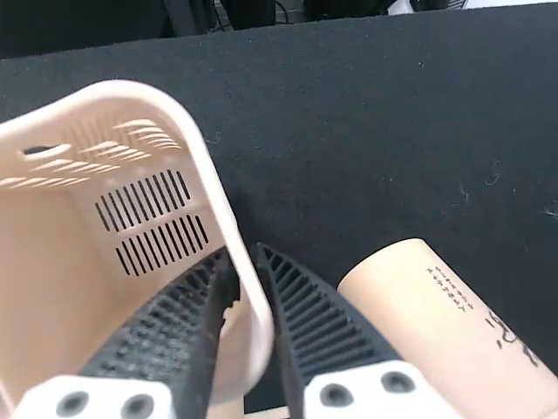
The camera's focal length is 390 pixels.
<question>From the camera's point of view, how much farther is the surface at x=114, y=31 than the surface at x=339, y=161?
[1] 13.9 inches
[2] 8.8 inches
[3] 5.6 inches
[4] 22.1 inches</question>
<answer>2</answer>
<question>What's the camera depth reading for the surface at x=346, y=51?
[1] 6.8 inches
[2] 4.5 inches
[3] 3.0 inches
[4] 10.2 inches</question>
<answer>4</answer>
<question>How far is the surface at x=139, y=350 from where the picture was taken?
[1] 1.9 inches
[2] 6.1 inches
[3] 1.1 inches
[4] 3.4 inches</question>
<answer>4</answer>
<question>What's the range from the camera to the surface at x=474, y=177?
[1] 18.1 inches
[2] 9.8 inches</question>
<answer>2</answer>
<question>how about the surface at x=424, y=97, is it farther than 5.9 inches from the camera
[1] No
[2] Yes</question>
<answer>2</answer>
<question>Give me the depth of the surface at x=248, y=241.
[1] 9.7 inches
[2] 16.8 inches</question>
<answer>1</answer>
